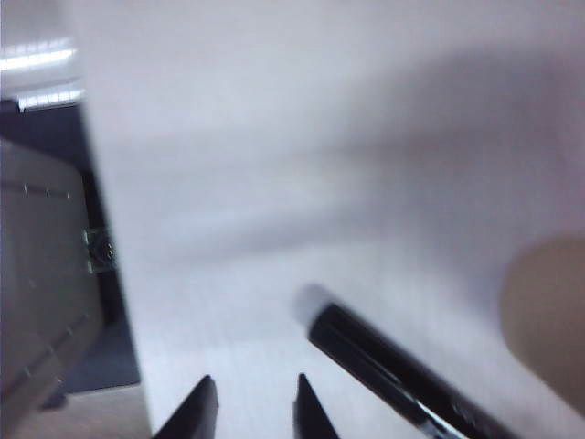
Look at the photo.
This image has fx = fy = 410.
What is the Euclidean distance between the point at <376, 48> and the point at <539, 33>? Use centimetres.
5.7
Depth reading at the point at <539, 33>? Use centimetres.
14.3
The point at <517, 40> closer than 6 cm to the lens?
No
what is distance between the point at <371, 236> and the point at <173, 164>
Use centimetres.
7.1
